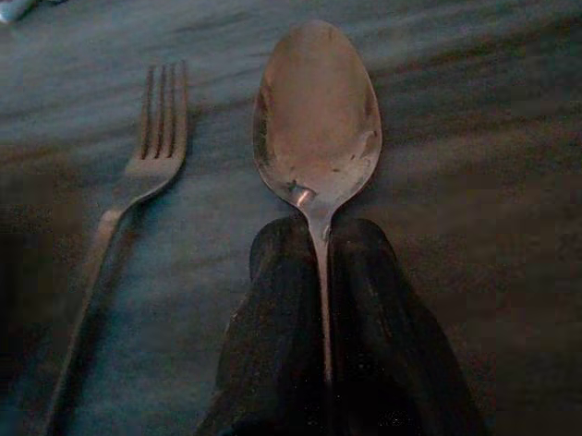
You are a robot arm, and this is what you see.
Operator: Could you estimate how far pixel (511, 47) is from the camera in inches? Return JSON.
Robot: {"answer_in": 5}
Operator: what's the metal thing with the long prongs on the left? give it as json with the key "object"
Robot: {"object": "fork"}
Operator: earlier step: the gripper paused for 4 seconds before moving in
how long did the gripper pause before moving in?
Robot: it paused for 4 seconds.
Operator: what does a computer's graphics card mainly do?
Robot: it handles drawing the images and video that show up on the screen.
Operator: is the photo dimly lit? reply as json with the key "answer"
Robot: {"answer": "yes"}
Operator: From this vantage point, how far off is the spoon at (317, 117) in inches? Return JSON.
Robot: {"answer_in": 5}
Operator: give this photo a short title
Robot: cutlery on a streaky surface
